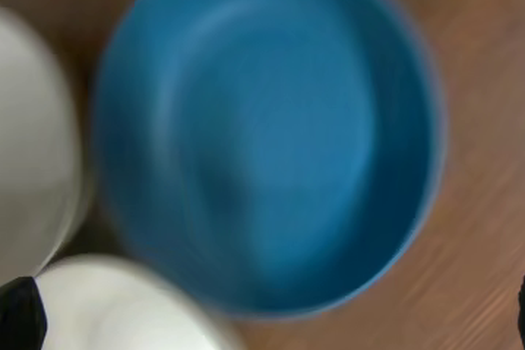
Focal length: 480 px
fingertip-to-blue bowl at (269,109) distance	8 inches
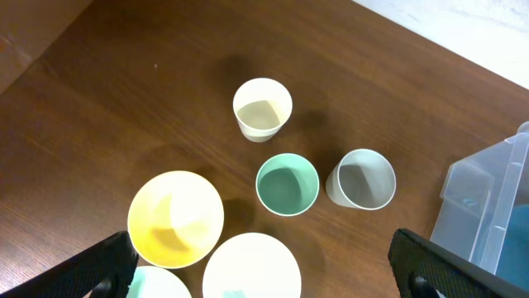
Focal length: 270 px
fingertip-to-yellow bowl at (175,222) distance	13 inches
